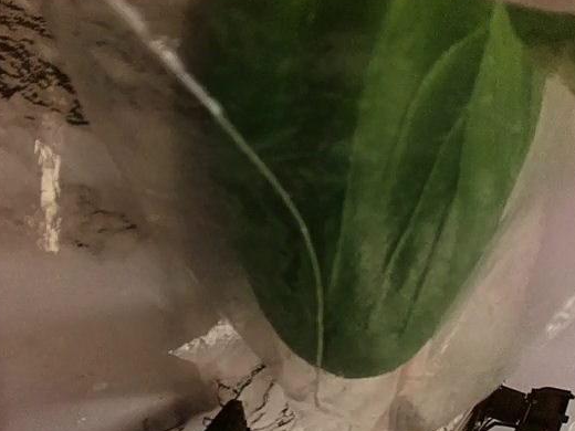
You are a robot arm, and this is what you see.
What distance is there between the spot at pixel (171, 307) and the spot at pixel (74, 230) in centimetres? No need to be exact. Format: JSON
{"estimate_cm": 3}

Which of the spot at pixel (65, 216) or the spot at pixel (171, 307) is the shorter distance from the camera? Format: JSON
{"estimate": "spot at pixel (65, 216)"}

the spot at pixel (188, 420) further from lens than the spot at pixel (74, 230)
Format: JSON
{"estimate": true}

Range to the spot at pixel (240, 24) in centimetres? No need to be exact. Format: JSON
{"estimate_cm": 8}

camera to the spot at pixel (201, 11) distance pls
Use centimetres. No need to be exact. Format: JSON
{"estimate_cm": 7}

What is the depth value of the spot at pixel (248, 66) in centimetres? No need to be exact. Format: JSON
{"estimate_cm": 8}

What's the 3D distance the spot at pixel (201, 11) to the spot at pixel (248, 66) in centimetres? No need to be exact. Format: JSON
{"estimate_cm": 2}

